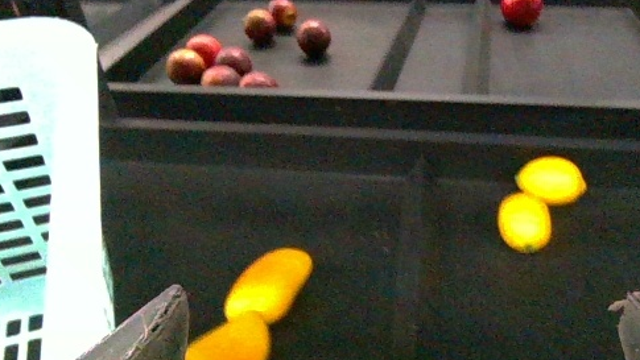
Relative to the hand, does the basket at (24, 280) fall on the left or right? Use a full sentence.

The basket is positioned to the gripper's left.

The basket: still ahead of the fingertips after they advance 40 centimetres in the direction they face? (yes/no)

No.

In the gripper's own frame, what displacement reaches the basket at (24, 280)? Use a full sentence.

It's 24.9 centimetres left, 17.3 centimetres down and 21.4 centimetres forward.

